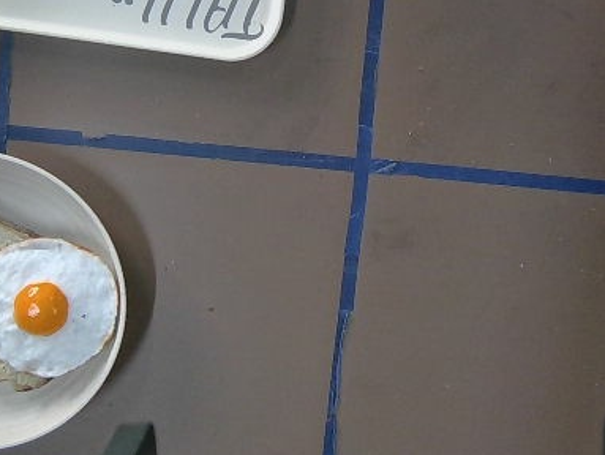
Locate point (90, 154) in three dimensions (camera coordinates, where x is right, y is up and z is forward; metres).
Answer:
(-0.143, 0.050, 0.497)

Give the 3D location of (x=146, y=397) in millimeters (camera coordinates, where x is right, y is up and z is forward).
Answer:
(-108, -117, 523)

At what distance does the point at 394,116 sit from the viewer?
0.492 m

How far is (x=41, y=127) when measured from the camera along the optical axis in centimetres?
49.5

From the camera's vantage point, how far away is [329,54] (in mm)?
486

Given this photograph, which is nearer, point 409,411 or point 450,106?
point 450,106

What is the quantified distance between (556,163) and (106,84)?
1.015 feet

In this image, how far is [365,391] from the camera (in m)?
0.521

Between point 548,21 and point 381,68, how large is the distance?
117 millimetres

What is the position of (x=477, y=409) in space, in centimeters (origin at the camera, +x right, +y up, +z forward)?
(12.3, -12.7, 52.3)

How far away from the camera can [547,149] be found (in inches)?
19.50

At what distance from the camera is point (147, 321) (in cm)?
51.5

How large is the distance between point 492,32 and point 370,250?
169 mm

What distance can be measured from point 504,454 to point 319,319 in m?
0.163

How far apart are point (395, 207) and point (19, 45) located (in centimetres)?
27.4

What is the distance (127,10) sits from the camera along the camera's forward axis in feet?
1.575

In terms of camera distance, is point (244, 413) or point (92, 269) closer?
point (92, 269)

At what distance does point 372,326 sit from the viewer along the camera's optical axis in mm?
514

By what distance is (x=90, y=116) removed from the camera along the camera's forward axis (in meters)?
0.493

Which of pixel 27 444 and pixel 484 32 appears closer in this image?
pixel 484 32

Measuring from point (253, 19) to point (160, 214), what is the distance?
0.477ft
